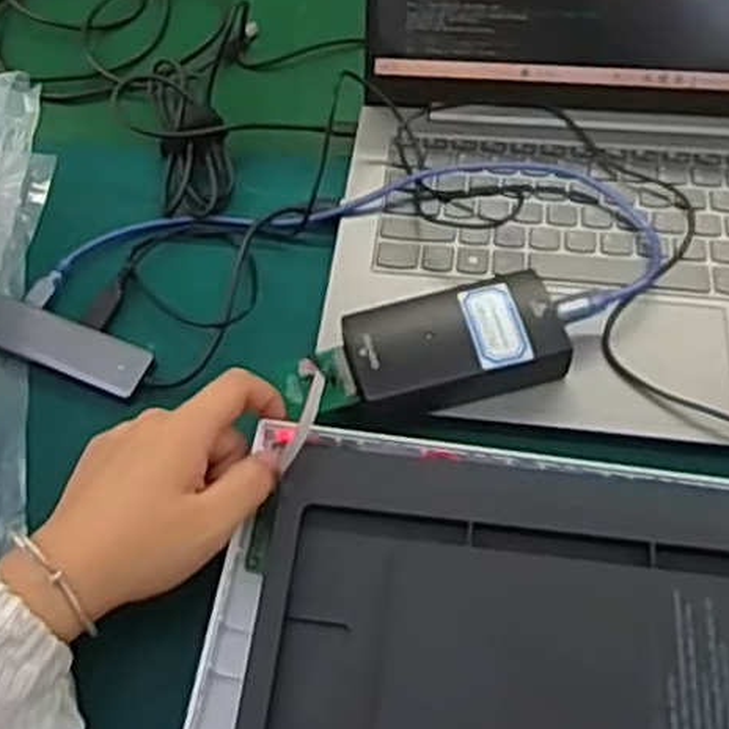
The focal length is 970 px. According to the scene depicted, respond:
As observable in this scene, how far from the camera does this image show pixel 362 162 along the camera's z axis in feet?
1.901

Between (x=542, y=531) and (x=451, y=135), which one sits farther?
(x=451, y=135)

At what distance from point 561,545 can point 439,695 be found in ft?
0.269

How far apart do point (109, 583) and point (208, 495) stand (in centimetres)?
5.4

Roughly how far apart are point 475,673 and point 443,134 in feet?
1.048

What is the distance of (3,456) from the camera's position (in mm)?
508

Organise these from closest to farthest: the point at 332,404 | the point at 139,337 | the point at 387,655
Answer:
the point at 387,655, the point at 332,404, the point at 139,337

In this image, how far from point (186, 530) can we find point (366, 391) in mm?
107

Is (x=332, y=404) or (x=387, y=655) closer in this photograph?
(x=387, y=655)

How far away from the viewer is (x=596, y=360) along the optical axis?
504 mm

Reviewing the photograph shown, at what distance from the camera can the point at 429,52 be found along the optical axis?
22.93 inches

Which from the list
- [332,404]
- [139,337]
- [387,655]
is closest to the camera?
[387,655]

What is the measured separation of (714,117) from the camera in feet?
1.927

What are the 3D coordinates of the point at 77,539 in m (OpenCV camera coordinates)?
(-0.122, 0.073, 0.417)

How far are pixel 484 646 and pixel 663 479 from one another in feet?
0.371

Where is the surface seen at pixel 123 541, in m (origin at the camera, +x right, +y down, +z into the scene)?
(-0.102, 0.073, 0.413)

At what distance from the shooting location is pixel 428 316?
48.5cm

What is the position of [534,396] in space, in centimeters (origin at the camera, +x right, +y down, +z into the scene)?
(8.4, 1.4, 49.3)

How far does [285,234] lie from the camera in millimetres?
554

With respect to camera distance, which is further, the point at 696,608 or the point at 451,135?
the point at 451,135

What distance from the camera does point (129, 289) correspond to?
550 millimetres

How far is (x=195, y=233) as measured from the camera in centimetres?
56.4

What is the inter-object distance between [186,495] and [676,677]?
8.23 inches
